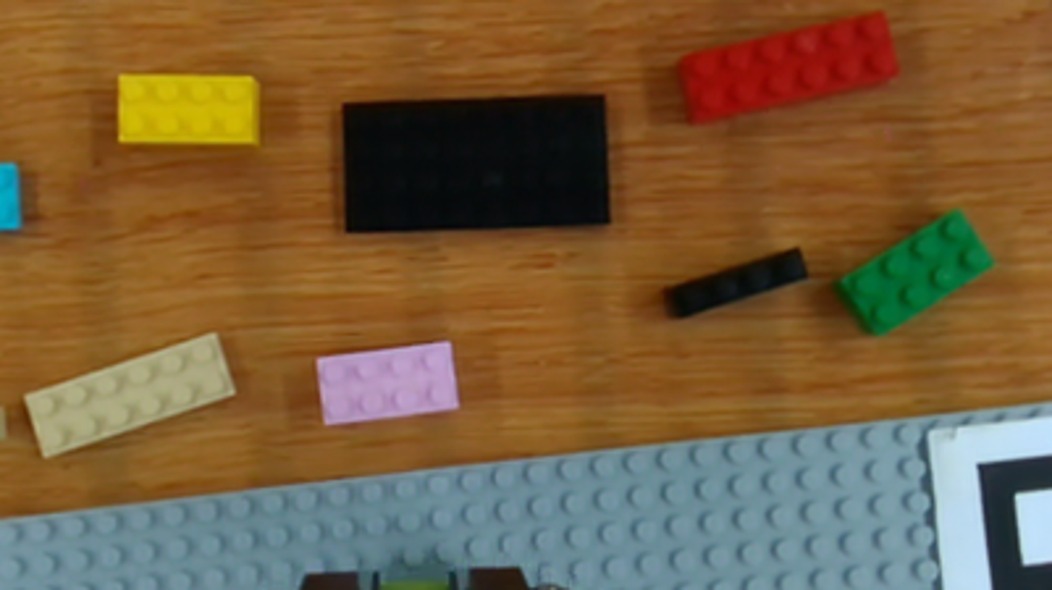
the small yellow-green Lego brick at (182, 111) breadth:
1.6 centimeters
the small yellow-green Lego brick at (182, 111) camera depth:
28.3 centimeters
